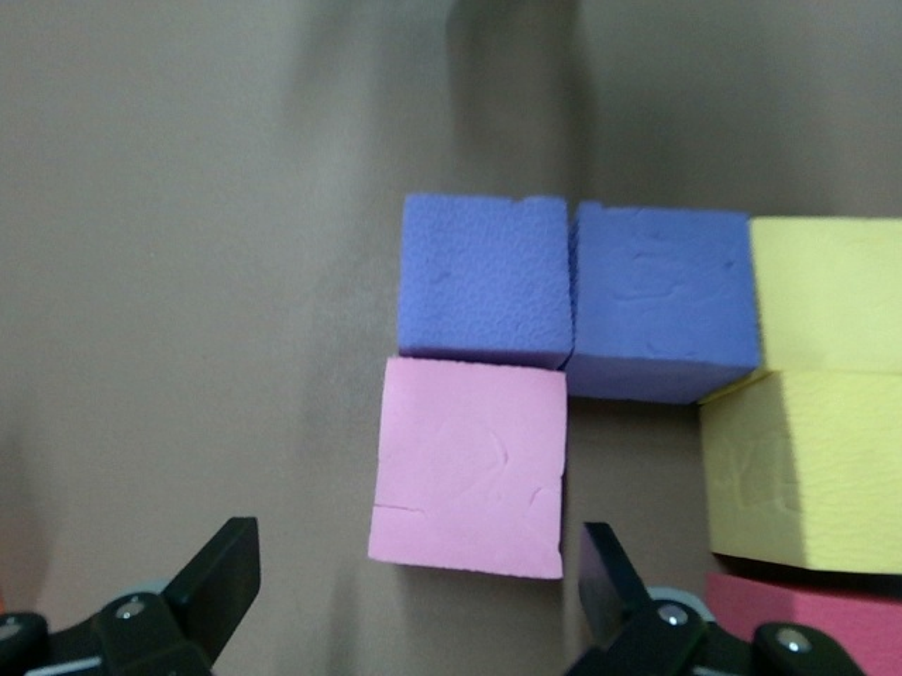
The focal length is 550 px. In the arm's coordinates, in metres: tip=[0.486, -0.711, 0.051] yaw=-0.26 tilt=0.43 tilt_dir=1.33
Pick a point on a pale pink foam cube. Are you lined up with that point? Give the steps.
Pale pink foam cube: pixel (468, 469)
Where the gripper would land: (421, 550)
Gap right in the picture: about 0.015 m
Gap up in the picture: about 0.024 m
Picture right, in the arm's axes = (cos(yaw), sin(yaw)) = (cos(-0.26), sin(-0.26)) = (0.966, -0.257)
Picture up, in the arm's axes = (-sin(yaw), cos(yaw)) = (0.257, 0.966)
Move = gap right * picture right + gap up * picture up = 0.015 * (0.966, -0.257) + 0.024 * (0.257, 0.966) = (0.021, 0.019) m
Target = tip + move = (0.486, -0.711) + (0.021, 0.019) = (0.507, -0.692) m
Length of the move = sqrt(0.021^2 + 0.019^2) = 0.028 m
Lined up (within 0.02 m)? 0.028 >= 0.02, so no
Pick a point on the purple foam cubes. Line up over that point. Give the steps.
Purple foam cubes: pixel (486, 279)
Where the gripper would land: (421, 550)
Gap right in the picture: about 0.023 m
Gap up in the picture: about 0.088 m
Picture right, in the arm's axes = (cos(yaw), sin(yaw)) = (cos(-0.26), sin(-0.26)) = (0.966, -0.257)
Picture up, in the arm's axes = (-sin(yaw), cos(yaw)) = (0.257, 0.966)
Move = gap right * picture right + gap up * picture up = 0.023 * (0.966, -0.257) + 0.088 * (0.257, 0.966) = (0.045, 0.079) m
Target = tip + move = (0.486, -0.711) + (0.045, 0.079) = (0.531, -0.632) m
Length of the move = sqrt(0.045^2 + 0.079^2) = 0.091 m
Lined up already (within 0.02 m)? 0.091 >= 0.02, so no
